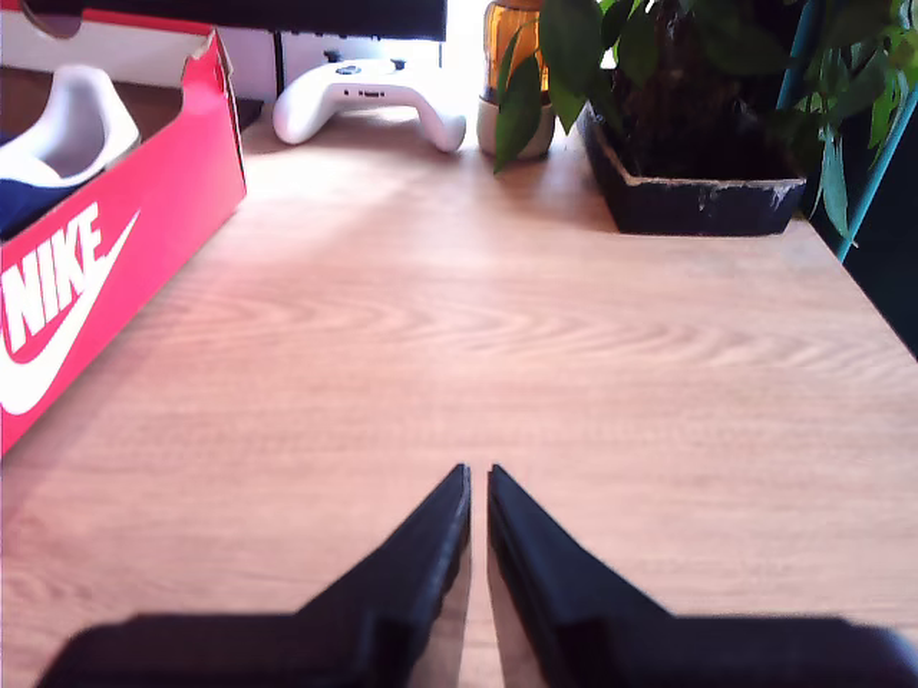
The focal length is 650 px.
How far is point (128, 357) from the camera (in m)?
0.33
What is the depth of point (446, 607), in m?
0.10
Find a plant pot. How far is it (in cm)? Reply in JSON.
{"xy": [646, 204], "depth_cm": 42.9}
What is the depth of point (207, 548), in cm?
25.4
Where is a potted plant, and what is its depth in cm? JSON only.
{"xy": [690, 156], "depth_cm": 49.3}
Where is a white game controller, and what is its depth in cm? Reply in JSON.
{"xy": [359, 85], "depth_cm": 53.3}
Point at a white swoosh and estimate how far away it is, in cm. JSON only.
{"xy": [26, 380], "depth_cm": 27.9}
